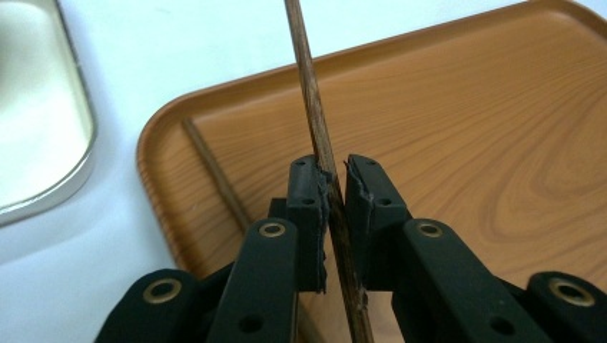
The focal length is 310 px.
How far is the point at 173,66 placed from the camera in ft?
0.558

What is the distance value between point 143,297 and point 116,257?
7.7cm

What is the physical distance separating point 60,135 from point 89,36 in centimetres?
6.8

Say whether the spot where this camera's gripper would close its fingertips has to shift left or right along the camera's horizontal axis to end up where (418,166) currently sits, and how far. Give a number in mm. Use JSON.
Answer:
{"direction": "right", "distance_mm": 49}

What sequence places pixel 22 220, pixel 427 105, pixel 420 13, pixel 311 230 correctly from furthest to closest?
pixel 420 13 > pixel 427 105 > pixel 22 220 > pixel 311 230

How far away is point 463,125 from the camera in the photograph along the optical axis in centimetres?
18.1

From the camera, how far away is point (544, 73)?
227mm

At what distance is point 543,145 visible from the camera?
185mm

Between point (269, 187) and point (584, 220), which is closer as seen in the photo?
point (269, 187)

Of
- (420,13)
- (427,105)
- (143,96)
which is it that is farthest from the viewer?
(420,13)

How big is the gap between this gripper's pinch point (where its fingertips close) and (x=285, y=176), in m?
0.034

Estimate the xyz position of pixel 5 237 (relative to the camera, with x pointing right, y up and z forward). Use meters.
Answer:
(-0.109, -0.024, 0.112)

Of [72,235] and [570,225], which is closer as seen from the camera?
[72,235]

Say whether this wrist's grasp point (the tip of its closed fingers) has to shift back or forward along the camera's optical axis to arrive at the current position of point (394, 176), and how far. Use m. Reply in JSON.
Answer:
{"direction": "forward", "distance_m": 0.039}

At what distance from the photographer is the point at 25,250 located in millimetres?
111

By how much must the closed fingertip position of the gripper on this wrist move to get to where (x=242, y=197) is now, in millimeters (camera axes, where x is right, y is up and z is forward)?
(-36, -4, 19)

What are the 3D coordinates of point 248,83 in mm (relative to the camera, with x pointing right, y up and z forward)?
(-28, 44, 156)

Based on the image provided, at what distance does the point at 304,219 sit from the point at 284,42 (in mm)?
155

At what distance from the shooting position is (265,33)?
0.198m

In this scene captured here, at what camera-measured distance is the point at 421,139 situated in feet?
0.555

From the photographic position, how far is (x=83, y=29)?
0.565 ft

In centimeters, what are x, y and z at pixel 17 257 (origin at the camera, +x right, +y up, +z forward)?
(-10.2, -3.1, 11.0)

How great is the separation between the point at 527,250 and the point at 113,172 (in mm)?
191

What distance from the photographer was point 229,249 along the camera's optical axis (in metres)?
0.121

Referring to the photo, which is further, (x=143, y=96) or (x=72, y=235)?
(x=143, y=96)

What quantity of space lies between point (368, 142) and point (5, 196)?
15.7cm

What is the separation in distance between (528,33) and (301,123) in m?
0.227
